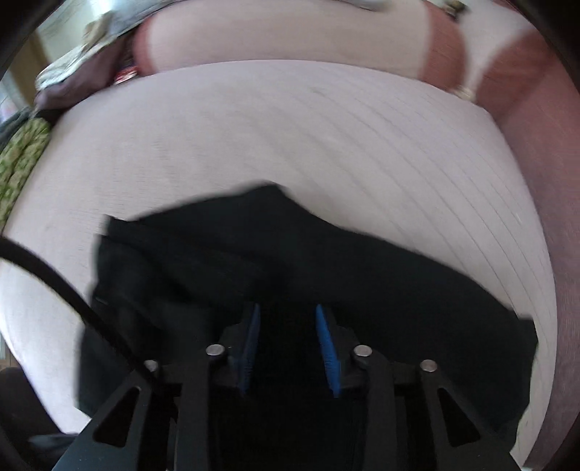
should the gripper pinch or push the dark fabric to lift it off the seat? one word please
pinch
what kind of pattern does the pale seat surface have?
faint thin stripes
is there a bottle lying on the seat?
no, there's no bottle on the seat.
Length of the straight line joining the point @ (326, 261) and the cushion @ (290, 126)? Give it in centimeters. A rough figure will do. Tell me briefly.
~15 cm
In this picture, how far from the camera is the cushion @ (290, 126)? Give it in centimeters. A rough figure will do. Tell me briefly.
Maybe 20 cm.
